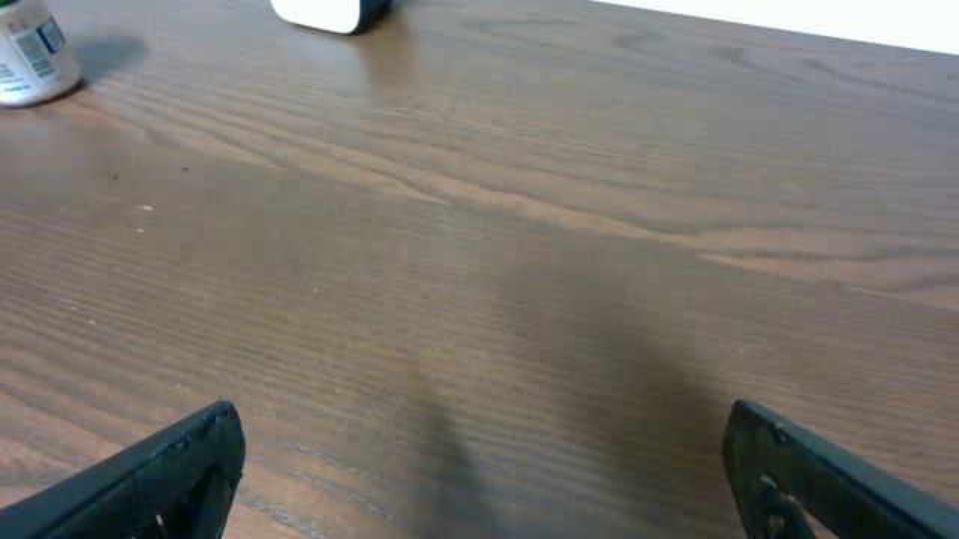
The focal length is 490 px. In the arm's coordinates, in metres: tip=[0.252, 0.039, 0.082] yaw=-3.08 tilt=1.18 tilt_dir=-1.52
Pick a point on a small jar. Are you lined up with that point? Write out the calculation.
Small jar: pixel (38, 62)
Where the gripper would land, going straight down: below the picture
Gap right in the picture ≈ -0.294 m
Gap up in the picture ≈ 0.280 m
Picture right, in the arm's axes = (cos(yaw), sin(yaw)) = (cos(-3.08), sin(-3.08)) = (-0.998, -0.062)
Picture up, in the arm's axes = (-sin(yaw), cos(yaw)) = (0.062, -0.998)
Move = gap right × picture right + gap up × picture up = -0.294 × (-0.998, -0.062) + 0.280 × (0.062, -0.998) = (0.311, -0.261) m
New position = tip + move = (0.252, 0.039) + (0.311, -0.261) = (0.563, -0.222) m
Length of the move = √(0.311² + (-0.261)²) = 0.406 m
Lined up (within 0.02 m)? 0.406 ≥ 0.02, so no
